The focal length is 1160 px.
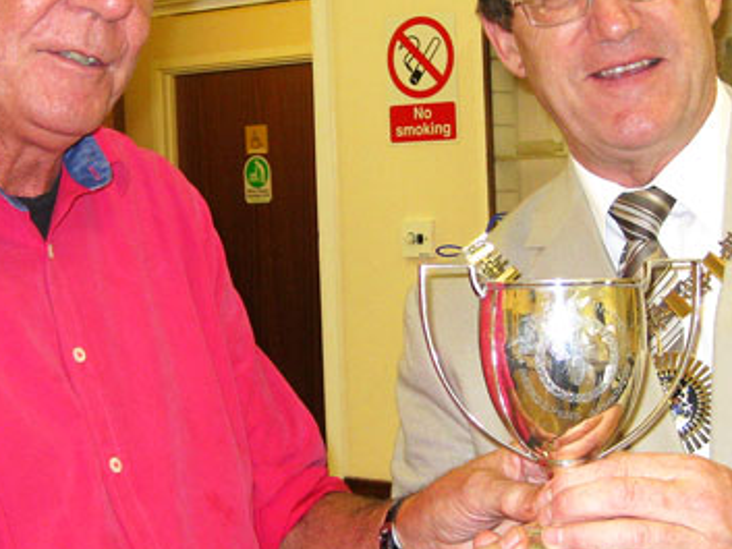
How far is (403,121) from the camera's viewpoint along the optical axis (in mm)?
4086

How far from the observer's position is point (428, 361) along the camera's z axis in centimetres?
162

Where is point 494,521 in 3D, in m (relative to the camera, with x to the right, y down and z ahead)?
(0.15, 0.30, 1.40)

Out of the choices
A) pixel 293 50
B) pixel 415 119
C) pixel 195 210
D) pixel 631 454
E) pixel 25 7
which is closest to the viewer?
pixel 631 454

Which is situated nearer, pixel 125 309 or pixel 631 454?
pixel 631 454

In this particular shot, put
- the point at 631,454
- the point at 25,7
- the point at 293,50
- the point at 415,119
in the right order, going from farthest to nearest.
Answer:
the point at 293,50
the point at 415,119
the point at 25,7
the point at 631,454

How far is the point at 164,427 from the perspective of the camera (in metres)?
1.52

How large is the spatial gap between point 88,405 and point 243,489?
27cm

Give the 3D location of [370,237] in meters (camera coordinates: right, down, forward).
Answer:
(0.02, -0.14, 4.20)

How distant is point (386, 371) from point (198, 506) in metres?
2.67

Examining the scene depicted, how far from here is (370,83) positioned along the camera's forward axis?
4178 millimetres

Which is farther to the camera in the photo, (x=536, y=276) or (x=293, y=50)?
(x=293, y=50)

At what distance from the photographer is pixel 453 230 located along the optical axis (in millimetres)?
3979

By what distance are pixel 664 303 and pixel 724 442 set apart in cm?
19

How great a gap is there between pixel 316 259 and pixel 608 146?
4.18m

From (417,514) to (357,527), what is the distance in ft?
0.50

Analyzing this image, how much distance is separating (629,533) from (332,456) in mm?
3278

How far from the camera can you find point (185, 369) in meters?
1.58

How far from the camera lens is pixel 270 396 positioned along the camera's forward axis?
1.76 meters

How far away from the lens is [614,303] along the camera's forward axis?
1205 mm

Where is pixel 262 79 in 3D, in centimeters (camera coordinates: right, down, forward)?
(-53, -100, 595)

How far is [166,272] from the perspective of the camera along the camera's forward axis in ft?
5.38

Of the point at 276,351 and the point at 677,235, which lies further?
the point at 276,351
